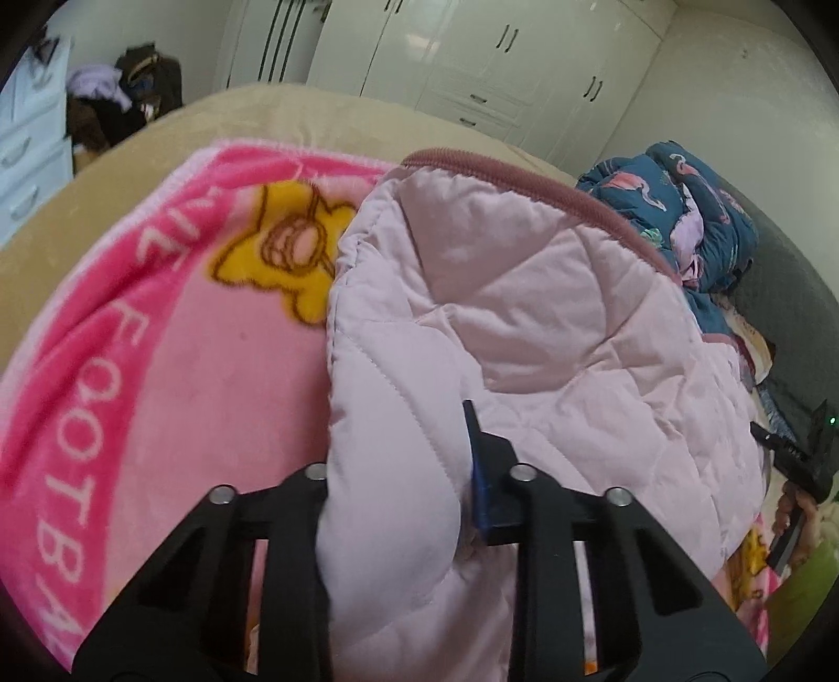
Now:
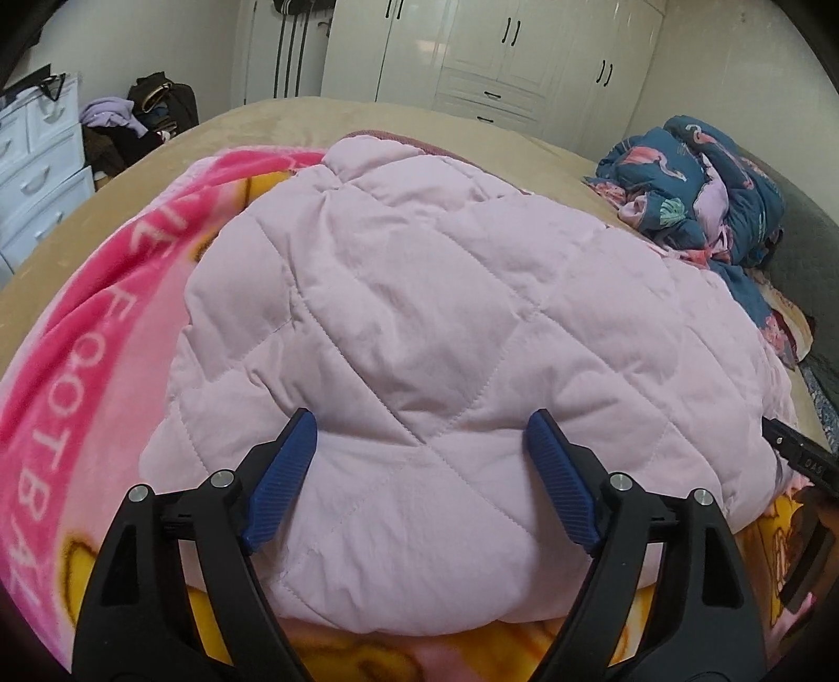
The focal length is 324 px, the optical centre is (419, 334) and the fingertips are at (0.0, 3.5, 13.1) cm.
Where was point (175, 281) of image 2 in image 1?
[195, 303]
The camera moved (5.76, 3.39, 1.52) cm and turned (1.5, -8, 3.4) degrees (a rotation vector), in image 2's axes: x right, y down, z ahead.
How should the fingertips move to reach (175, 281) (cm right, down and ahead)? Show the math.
Same point in image 1: (195, 303)
Lens distortion: too large to triangulate
Depth by eye: about 20.8 cm
Right of the camera: about -20.0 cm
Down from the camera: about -4.3 cm
Offset = (right, down, depth) - fingertips = (-20.0, -4.3, 20.8) - (0.0, 3.5, 13.1) = (-20.0, -7.8, 7.7) cm
Would closing now pinch that exact spot? no
